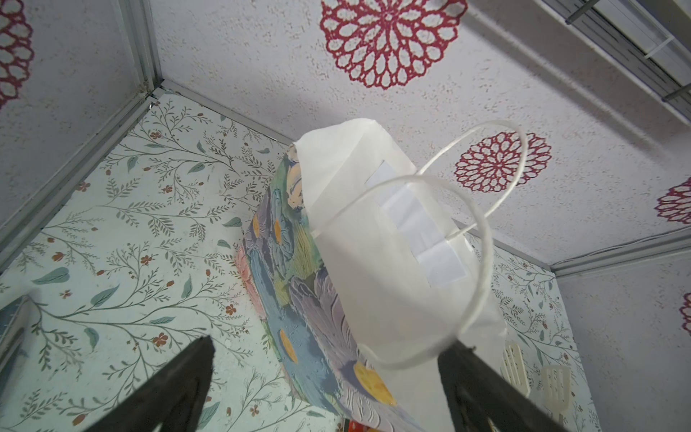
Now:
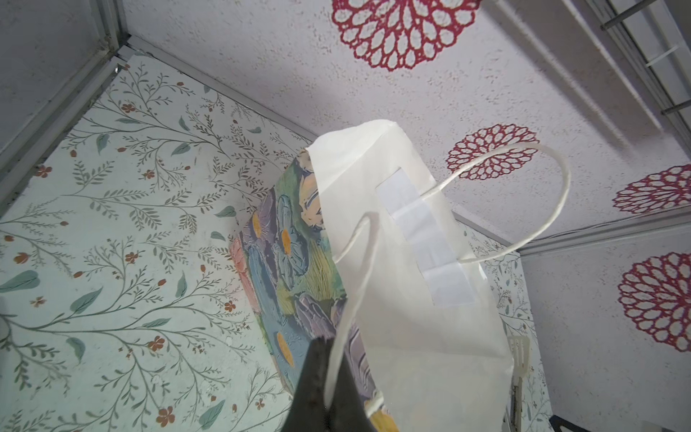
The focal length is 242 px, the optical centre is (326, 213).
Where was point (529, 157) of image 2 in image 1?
[543, 164]
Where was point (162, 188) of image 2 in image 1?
[177, 201]
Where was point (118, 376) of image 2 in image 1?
[124, 367]
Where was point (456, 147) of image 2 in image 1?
[462, 158]
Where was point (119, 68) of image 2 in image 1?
[152, 105]
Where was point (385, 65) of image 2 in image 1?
[380, 84]
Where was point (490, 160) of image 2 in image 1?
[501, 170]
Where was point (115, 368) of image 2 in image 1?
[122, 359]
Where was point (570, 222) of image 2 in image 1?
[609, 236]
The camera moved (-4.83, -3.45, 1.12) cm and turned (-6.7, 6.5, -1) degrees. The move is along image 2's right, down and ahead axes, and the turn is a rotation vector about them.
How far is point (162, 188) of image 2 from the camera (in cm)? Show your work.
In image 1: (177, 201)
Lens distortion: small
With the camera's turn undone = (177, 201) rotated by (6.7, -6.5, 1) degrees = (134, 167)
Parallax in x = 134 - 162 = -28 px
Pixels from centre = 134 - 326 = -192 px
Depth = (focal length * move right - pixels from centre * move ahead) / parallax = (242 * (-4.83) - (-192) * 1.12) / (-28) = (-1168.86 - (-215.04)) / (-28) = -953.82 / (-28) = 34.1 cm
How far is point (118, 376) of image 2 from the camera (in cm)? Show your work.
In image 1: (124, 367)
Lens distortion: small, but non-square pixels can throw off triangulation
Estimated depth ≈ 27.1 cm
